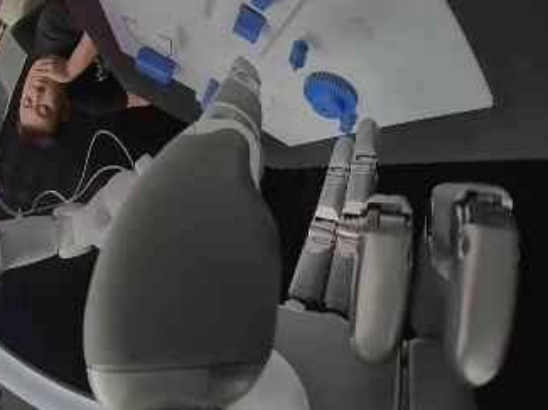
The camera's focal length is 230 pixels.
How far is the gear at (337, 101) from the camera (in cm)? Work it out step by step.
Physical size ≈ 6.6 cm
Opposite edges: (306, 78), (356, 115)
Size in pixels = √((356 − 306)² + (115 − 78)²) = 62 px
Depth = focal length × physical size ÷ size in pixels = 230 × 6.6 ÷ 62 = 24.5 cm
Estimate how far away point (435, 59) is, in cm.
15.1
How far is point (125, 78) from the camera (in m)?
0.527
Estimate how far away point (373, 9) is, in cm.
13.9
